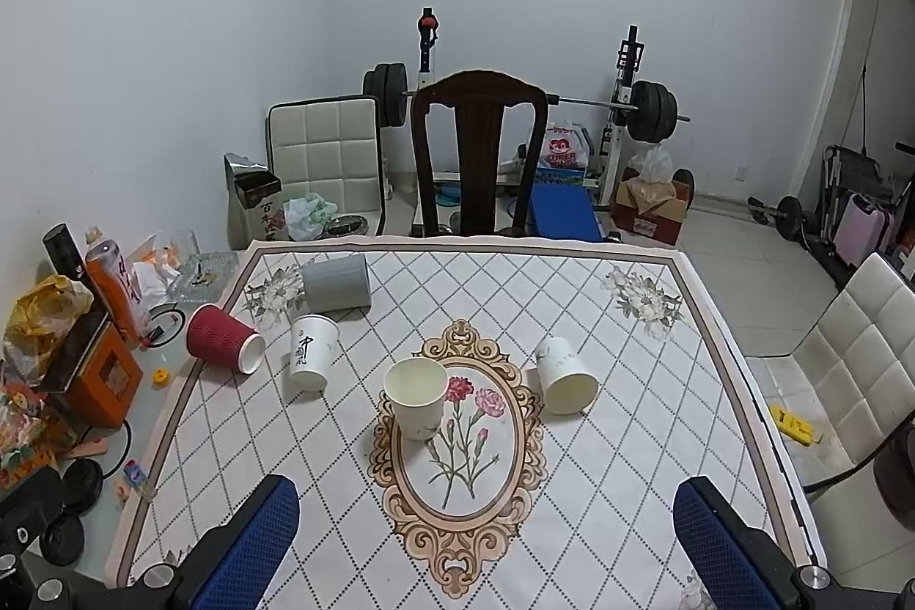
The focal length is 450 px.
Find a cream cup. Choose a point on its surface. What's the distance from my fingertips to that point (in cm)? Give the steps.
Where the fingertips would meet: at (488, 474), depth ≈ 12.9 cm
Cream cup: at (418, 398), depth ≈ 50.0 cm
Ahead = object depth - fingertip depth = 50.0 - 12.9 = 37.1 cm
Right of the fingertips ≈ -7.6 cm
Down from the fingertips ≈ 1.8 cm
Straight-line distance = √(ahead² + right² + down²) = √(37.1² + (-7.6)² + 1.8²) = 37.9 cm
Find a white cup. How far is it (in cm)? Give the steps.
Location: (564, 376)
Opposite edges: (536, 348), (583, 410)
Size in the image = √((583 - 536)² + (410 - 348)²) = 78 px
Actual size ≈ 10.4 cm
Distance = focal length · actual size / size in the image = 450 · 10.4 / 78 = 60.0 cm
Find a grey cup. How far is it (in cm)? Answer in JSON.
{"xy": [335, 284], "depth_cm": 66.3}
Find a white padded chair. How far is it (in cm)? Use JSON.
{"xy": [870, 357], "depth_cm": 83.0}
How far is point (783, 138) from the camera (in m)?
2.301
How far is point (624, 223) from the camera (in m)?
2.315
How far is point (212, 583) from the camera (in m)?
0.071
